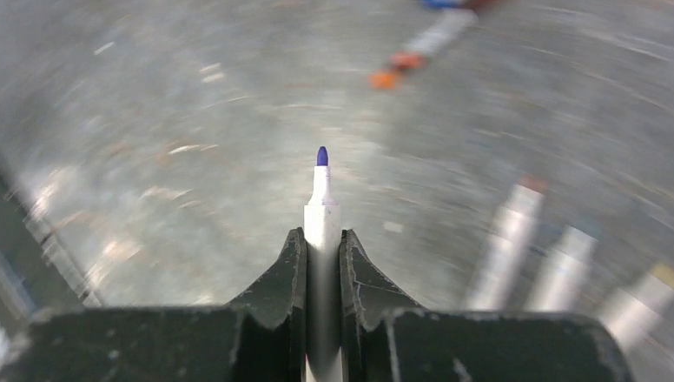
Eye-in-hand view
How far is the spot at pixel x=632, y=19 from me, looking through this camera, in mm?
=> 183 mm
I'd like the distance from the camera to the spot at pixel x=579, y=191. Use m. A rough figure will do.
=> 0.19 m
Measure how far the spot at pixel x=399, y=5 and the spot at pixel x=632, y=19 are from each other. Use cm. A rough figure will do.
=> 11 cm
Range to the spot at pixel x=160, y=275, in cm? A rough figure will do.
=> 29 cm
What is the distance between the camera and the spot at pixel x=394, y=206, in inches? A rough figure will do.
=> 9 in
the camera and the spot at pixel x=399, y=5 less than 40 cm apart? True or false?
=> true
